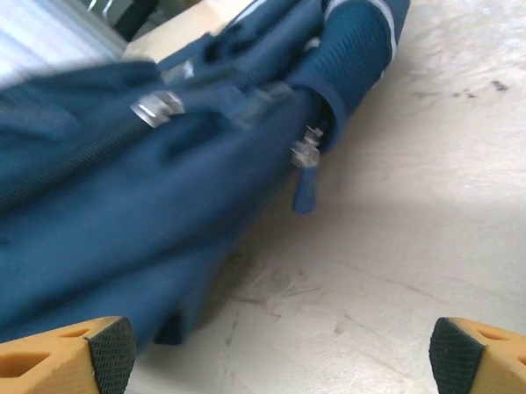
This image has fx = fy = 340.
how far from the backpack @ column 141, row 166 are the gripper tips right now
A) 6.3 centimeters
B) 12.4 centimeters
B
